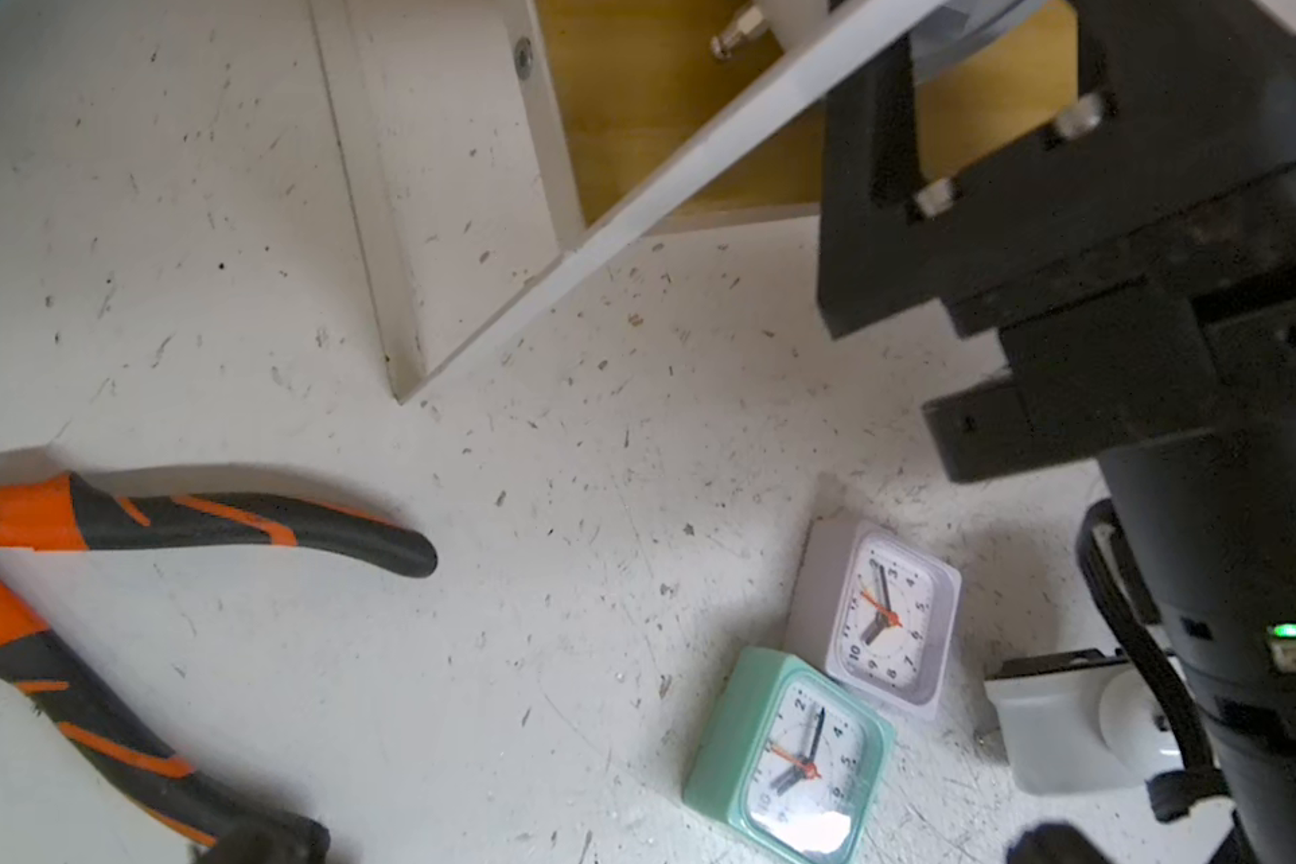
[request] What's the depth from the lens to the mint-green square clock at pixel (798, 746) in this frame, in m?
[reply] About 0.32 m
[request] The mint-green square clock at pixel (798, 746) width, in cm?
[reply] About 7 cm
